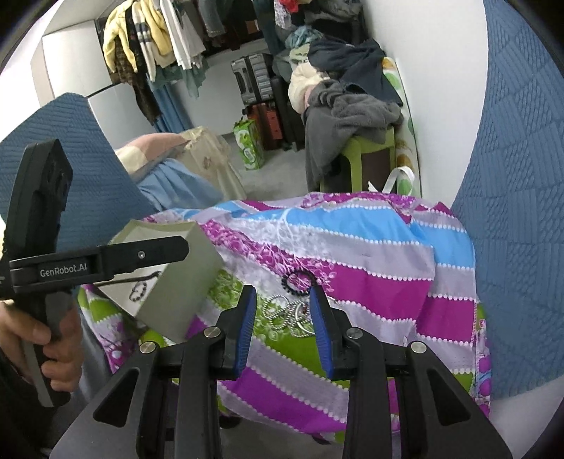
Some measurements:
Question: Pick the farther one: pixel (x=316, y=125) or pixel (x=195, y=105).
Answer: Pixel (x=195, y=105)

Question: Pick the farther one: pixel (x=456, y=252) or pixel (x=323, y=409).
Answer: Pixel (x=456, y=252)

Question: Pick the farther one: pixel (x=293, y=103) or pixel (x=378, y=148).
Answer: Pixel (x=293, y=103)

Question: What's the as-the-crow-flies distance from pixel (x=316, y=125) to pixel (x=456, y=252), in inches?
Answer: ~24.5 inches

